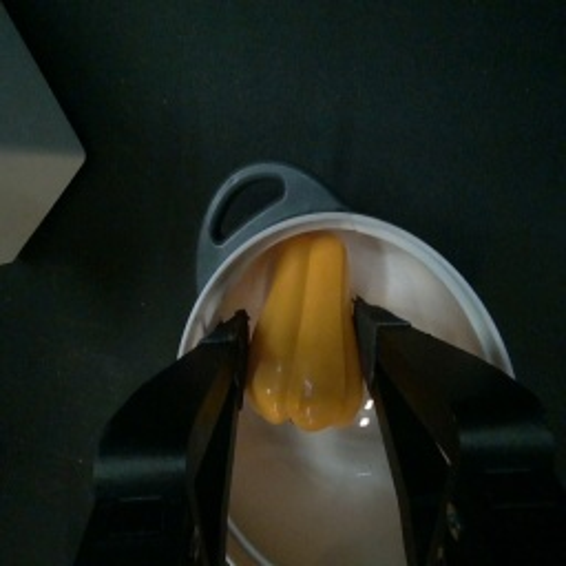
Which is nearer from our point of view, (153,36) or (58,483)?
(153,36)

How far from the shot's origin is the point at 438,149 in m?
0.140

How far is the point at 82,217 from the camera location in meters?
0.186

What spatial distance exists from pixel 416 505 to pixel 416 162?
97mm

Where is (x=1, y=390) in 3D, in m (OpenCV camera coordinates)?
(-0.183, 0.053, 0.222)

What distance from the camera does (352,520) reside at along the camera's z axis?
0.497 ft

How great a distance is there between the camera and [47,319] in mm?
203

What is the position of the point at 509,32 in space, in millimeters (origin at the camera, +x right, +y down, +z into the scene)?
(84, -70, 128)

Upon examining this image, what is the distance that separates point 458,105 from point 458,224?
35 millimetres

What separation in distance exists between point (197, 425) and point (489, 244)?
126mm

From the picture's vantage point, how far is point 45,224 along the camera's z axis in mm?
193

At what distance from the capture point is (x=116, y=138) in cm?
17.4

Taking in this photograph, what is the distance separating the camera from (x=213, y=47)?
15.6 cm

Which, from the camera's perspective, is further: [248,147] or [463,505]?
[248,147]

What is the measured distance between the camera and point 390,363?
108 mm

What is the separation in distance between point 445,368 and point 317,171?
8.7 cm

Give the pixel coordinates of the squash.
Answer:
(299, 332)

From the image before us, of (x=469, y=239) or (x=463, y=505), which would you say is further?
(x=469, y=239)

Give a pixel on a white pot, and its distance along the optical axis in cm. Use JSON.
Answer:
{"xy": [248, 204], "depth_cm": 16.3}
